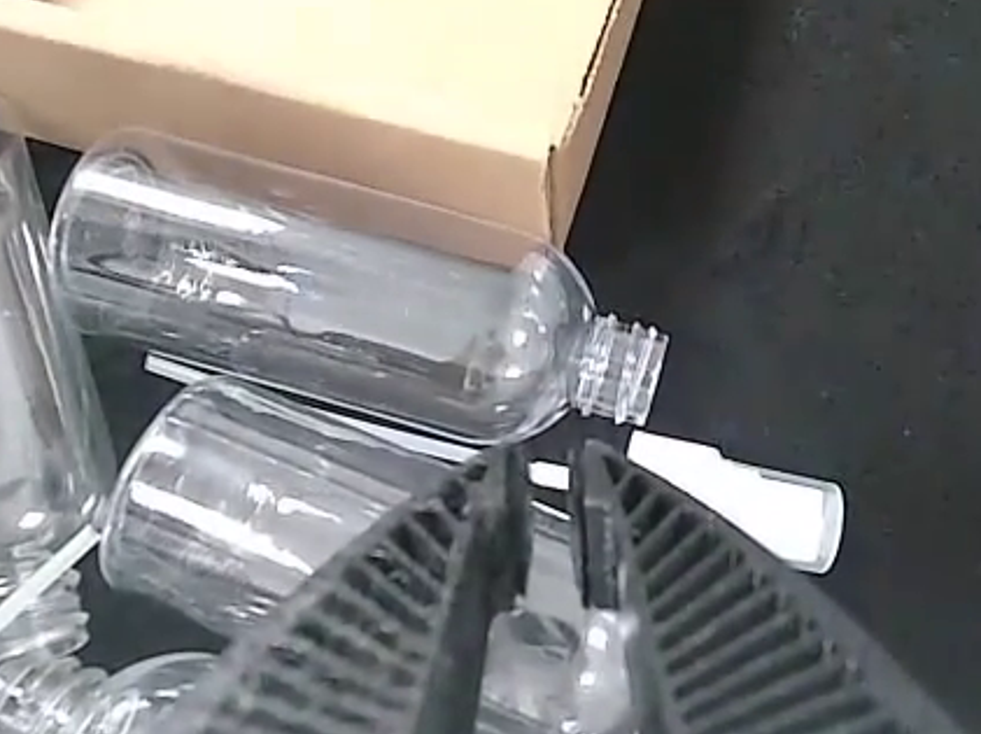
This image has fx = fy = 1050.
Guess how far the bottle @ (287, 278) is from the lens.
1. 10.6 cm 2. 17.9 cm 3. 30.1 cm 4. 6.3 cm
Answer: 2
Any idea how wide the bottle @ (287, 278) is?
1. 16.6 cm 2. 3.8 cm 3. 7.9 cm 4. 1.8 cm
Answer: 2
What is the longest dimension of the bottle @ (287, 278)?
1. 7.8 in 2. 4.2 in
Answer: 2
